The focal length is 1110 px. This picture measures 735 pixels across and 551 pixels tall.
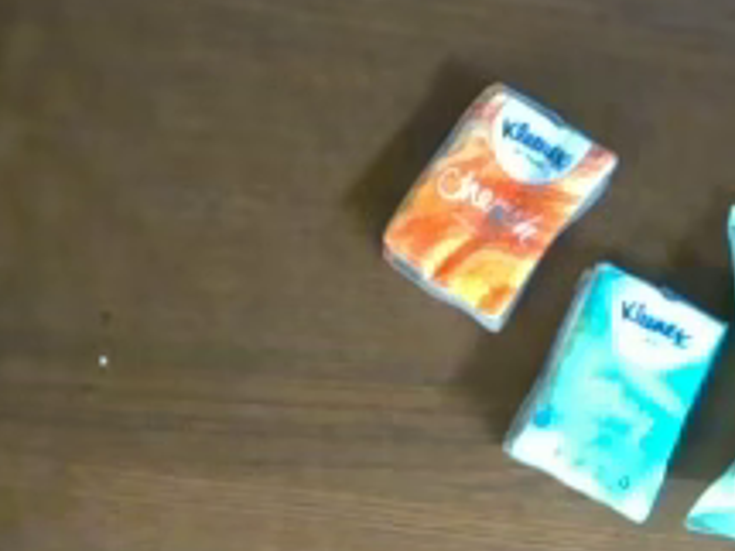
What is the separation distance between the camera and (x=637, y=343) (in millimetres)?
380

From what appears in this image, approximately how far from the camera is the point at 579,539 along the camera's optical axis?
397 millimetres

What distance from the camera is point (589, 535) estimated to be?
0.398 metres

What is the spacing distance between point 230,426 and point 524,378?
108mm

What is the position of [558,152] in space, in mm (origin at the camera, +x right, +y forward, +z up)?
(69, 396, 44)

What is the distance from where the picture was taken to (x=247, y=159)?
16.61 inches

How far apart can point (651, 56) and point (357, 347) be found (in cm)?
16.2

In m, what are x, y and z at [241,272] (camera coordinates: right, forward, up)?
(-0.047, 0.414, 0.001)

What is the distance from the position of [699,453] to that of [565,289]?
0.077 m

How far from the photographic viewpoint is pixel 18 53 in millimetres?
429

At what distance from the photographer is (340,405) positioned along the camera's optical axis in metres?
0.405

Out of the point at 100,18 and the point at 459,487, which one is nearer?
the point at 459,487

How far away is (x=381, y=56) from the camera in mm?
430

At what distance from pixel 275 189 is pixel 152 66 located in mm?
69

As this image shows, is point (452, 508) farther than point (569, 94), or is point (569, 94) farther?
point (569, 94)

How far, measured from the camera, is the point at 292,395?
406mm

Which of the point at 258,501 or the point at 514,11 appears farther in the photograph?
the point at 514,11

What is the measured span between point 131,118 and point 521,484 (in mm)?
200

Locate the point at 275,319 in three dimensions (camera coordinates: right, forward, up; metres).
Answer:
(-0.034, 0.411, -0.016)

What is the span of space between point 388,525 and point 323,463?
0.032 metres

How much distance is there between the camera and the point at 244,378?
407 millimetres
